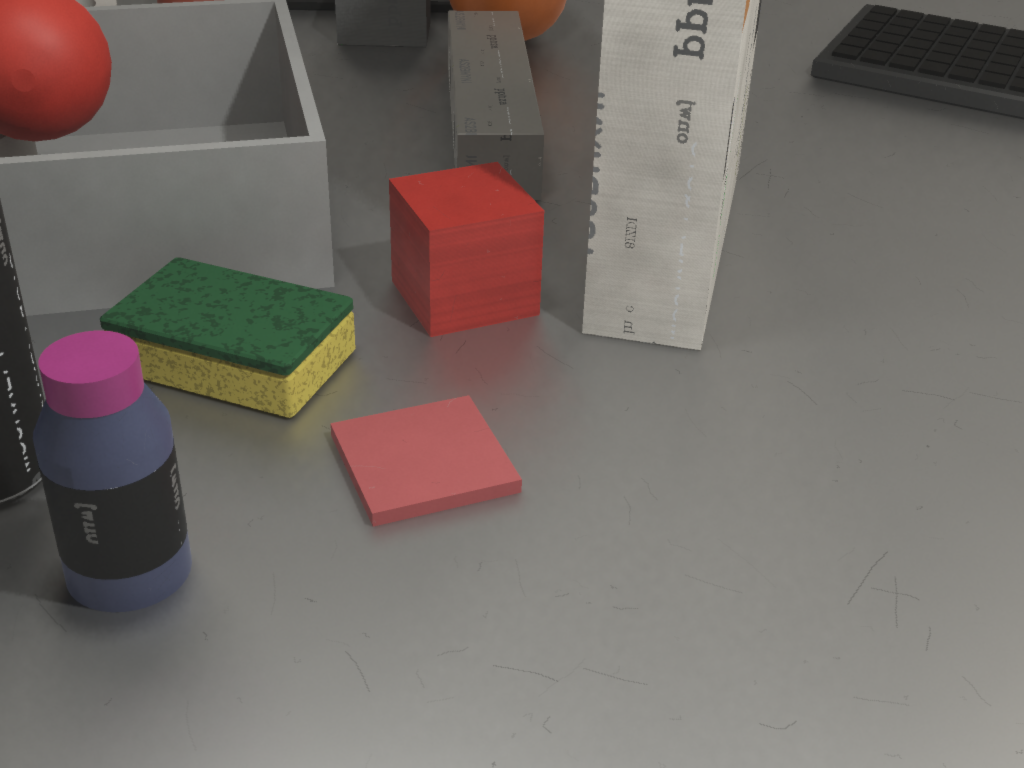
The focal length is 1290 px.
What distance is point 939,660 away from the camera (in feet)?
1.405

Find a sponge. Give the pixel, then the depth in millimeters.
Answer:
(235, 334), 530 millimeters

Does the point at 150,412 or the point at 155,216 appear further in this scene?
the point at 155,216

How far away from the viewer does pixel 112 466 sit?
403 millimetres

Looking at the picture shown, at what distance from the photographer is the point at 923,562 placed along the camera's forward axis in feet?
1.534

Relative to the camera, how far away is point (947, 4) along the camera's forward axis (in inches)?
39.04

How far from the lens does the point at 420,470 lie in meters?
0.494

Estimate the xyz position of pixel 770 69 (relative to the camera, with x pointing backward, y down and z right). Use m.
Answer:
(-0.869, -0.211, 0.174)

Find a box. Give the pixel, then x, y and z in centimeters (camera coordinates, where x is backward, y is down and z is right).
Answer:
[494, 96], at (-71.5, -15.9, -1.0)

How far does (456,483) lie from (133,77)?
0.378m

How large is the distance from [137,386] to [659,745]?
0.197 metres

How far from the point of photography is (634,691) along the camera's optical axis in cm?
41.4

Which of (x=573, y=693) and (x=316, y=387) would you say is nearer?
(x=573, y=693)

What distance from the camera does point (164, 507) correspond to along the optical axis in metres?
0.425

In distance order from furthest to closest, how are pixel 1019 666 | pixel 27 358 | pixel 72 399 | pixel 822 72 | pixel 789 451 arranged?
pixel 822 72
pixel 789 451
pixel 27 358
pixel 1019 666
pixel 72 399

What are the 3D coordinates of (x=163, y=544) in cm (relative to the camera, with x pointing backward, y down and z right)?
(-43.1, 5.3, -11.6)

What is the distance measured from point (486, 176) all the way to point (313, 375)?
0.431 feet

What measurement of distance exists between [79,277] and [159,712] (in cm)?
25.2

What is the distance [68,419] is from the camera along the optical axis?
1.311 ft
